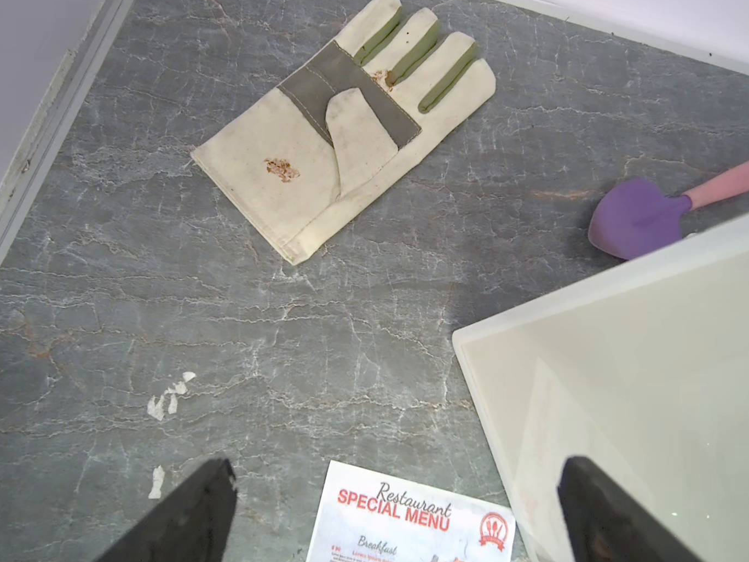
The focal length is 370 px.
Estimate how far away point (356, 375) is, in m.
0.285
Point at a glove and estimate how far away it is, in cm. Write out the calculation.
Location: (353, 120)
Endpoints: (241, 211), (448, 35)
Size in the image = √((448 − 241)² + (211 − 35)²) = 272 px
Real size ≈ 24.9 cm
Depth = focal length × real size ÷ size in the image = 370 × 24.9 ÷ 272 = 33.9 cm
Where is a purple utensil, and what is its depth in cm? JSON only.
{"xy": [634, 225], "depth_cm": 32.5}
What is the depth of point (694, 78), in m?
0.386
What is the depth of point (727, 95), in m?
0.386
